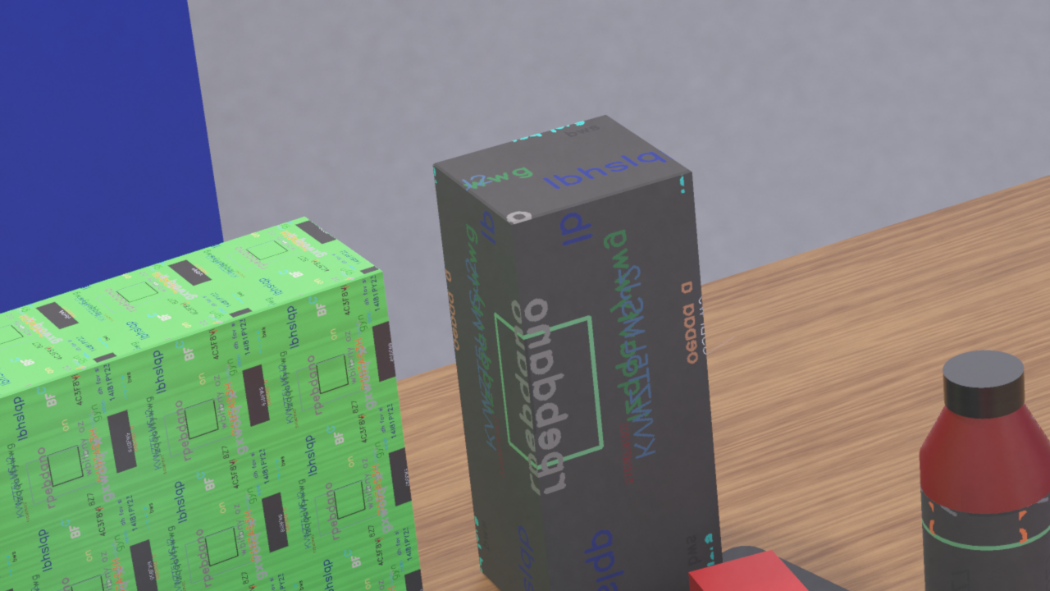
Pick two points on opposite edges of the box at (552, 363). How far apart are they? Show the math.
True size ≈ 10.2 cm
Opposite edges: (458, 375), (705, 346)
Size in pixels = √((705 - 458)² + (375 - 346)²) = 249 px
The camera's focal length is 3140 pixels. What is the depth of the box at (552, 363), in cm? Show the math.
Distance from the camera = focal length · true size / size in pixels = 3140 · 10.2 / 249 = 128.6 cm
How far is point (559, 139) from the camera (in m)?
1.226
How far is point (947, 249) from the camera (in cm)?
153.1
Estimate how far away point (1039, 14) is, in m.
3.643
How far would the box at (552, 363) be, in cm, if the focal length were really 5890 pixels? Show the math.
Distance from the camera = focal length · true size / size in pixels = 5890 · 10.2 / 249 = 241.3 cm
